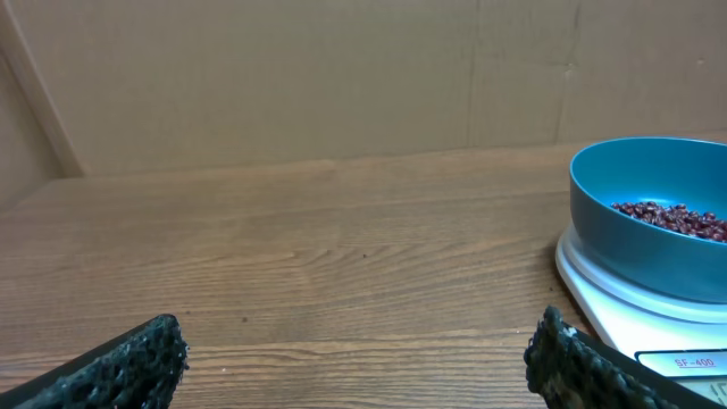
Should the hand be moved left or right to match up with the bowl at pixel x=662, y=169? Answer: Hmm, right.
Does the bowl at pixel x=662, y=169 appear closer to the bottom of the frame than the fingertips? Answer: No.
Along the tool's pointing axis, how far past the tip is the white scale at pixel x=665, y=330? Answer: I'd say 12.0 cm.
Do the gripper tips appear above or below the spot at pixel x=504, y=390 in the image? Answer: The gripper tips appear above the spot at pixel x=504, y=390 in the image.
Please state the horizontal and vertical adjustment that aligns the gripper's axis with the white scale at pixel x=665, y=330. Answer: The gripper should go 20.9 cm to the right and 11.7 cm down.
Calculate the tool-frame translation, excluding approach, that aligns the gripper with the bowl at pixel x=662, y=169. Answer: Aligning the claw with the bowl at pixel x=662, y=169 in the end effector's frame takes 27.7 cm to the right and 4.8 cm down.
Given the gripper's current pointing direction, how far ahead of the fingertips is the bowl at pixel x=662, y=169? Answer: Around 25.0 cm forward.
